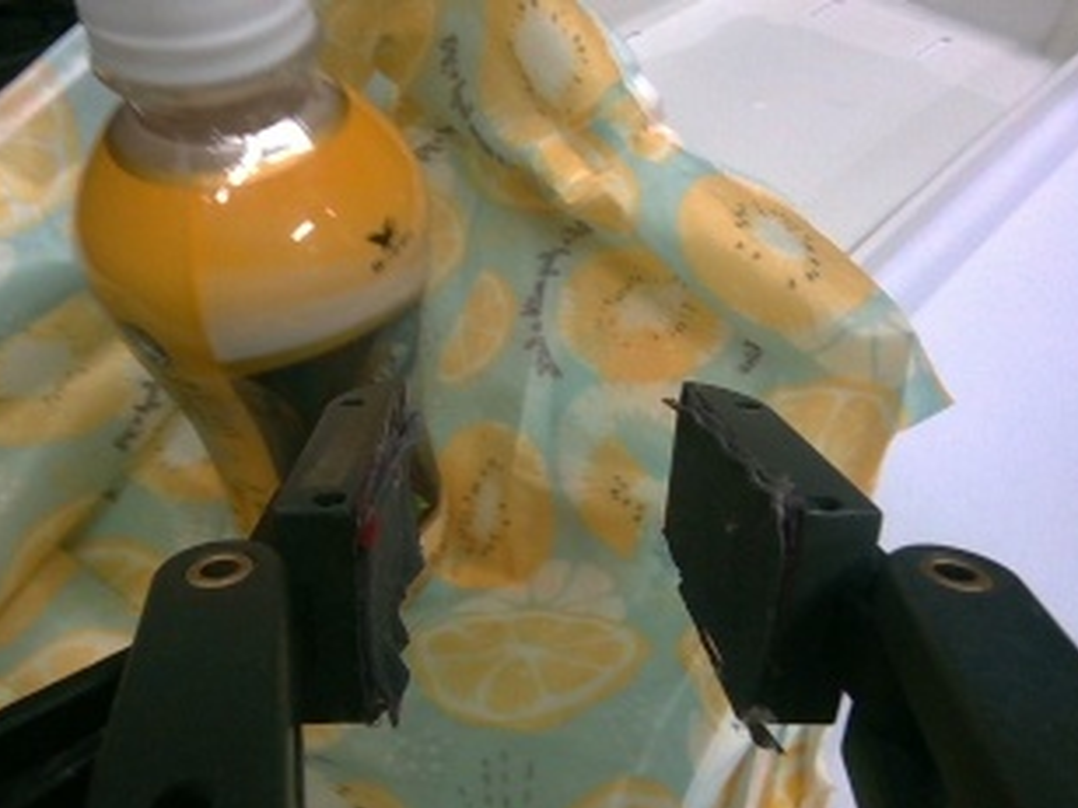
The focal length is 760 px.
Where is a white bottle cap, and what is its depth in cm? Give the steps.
Position in the image: (166, 43)
Opposite edges: (92, 43), (309, 43)
Size in pixels = 309 − 92 = 217 px
Physical size ≈ 2.8 cm
Distance from the camera = focal length × physical size ÷ size in pixels = 760 × 2.8 ÷ 217 = 9.8 cm
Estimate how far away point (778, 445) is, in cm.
8.7
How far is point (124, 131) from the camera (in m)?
0.11
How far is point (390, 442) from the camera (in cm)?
9.5
